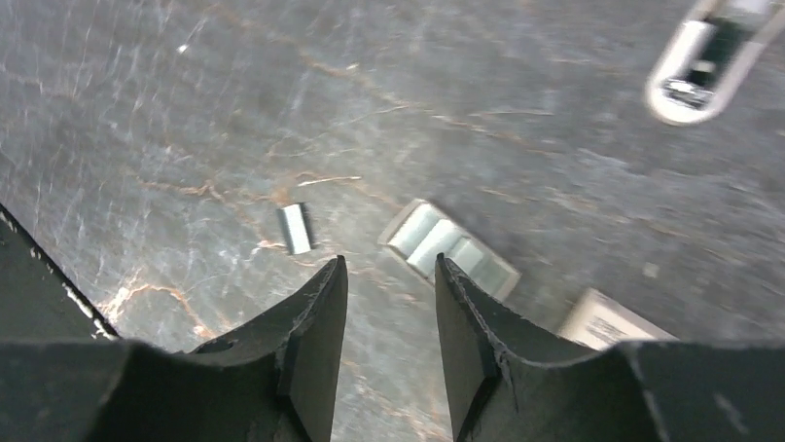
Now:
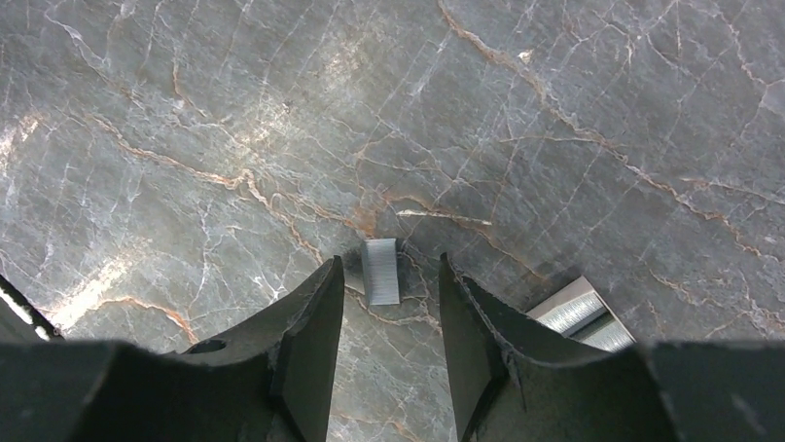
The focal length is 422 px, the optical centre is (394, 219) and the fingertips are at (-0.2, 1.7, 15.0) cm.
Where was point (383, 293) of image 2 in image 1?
[299, 244]
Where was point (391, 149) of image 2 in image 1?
[288, 144]
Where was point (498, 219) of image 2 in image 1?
[362, 173]
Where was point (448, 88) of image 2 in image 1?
[313, 98]
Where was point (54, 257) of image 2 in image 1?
[104, 266]
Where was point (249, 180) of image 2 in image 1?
[210, 186]
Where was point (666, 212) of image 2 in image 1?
[471, 140]
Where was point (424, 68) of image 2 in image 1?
[297, 91]
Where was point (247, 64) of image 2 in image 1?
[201, 116]
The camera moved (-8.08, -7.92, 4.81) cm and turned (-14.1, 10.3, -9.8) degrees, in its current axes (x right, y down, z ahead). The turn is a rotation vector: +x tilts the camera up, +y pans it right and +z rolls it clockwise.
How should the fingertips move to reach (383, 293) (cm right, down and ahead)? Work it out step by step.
In image 1: (299, 244)
Lens distortion: small
Without the rotation = (299, 244) rotated by (14.1, -10.3, 9.8) degrees = (218, 113)
Parallax in y = 113 - 293 = -180 px
Pixels from centre = 113 - 219 = -106 px
Depth = (focal length · move down - pixels from centre · move ahead) / parallax = (422 · (-7.92) - (-106) · 4.81) / (-180) = (-3342.24 - (-509.86)) / (-180) = -2832.38 / (-180) = 15.7 cm
Right of the camera = (x - centre x) · depth / focal length = (383 - 394) · 15.7 / 422 = -0.4 cm
Down from the camera = (y - centre y) · depth / focal length = (293 - 219) · 15.7 / 422 = 2.8 cm
Offset = (right, down, depth) - fingertips = (-0.4, 2.8, 15.7) - (-0.2, 1.7, 15.0) = (-0.2, 1.1, 0.7) cm
If I closed now, would that point be between the fingertips? maybe
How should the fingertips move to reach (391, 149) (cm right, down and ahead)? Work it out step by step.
In image 1: (288, 144)
Lens distortion: small
Without the rotation = (288, 144) rotated by (14.1, -10.3, 9.8) degrees = (216, -7)
Parallax in x = 216 - 391 = -175 px
Pixels from centre = 216 - 394 = -178 px
Depth = (focal length · move right - pixels from centre · move ahead) / parallax = (422 · (-8.08) - (-178) · 4.81) / (-175) = (-3409.76 - (-856.18)) / (-175) = -2553.58 / (-175) = 14.6 cm
Right of the camera = (x - centre x) · depth / focal length = (391 - 394) · 14.6 / 422 = -0.1 cm
Down from the camera = (y - centre y) · depth / focal length = (149 - 219) · 14.6 / 422 = -2.4 cm
Offset = (right, down, depth) - fingertips = (-0.1, -2.4, 14.6) - (-0.2, 1.7, 15.0) = (0.1, -4.1, -0.4) cm
If I closed now, would that point be between the fingertips? no
